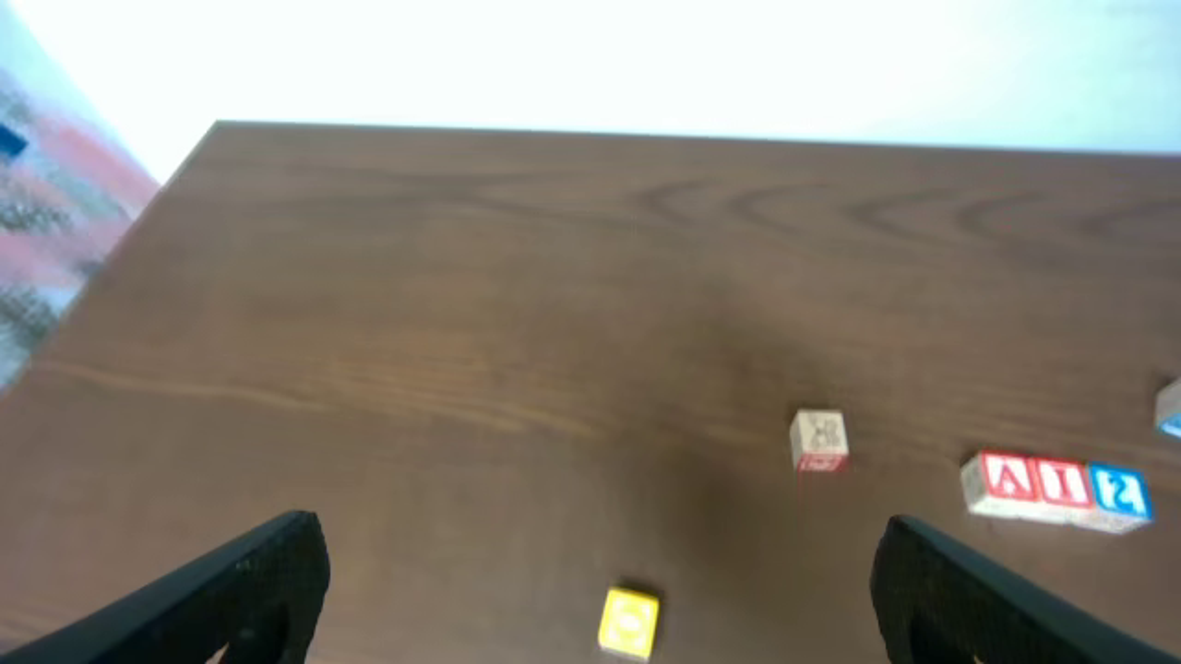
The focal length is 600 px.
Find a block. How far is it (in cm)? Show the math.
Location: (818, 425)
Edge pixels: (819, 410), (819, 469)
Size in pixels = 469 - 410 = 59 px
True size ≈ 4.0 cm
Distance = focal length · true size / size in pixels = 600 · 4.0 / 59 = 40.7 cm
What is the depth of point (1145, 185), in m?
0.549
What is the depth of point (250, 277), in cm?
55.5
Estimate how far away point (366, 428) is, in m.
0.457
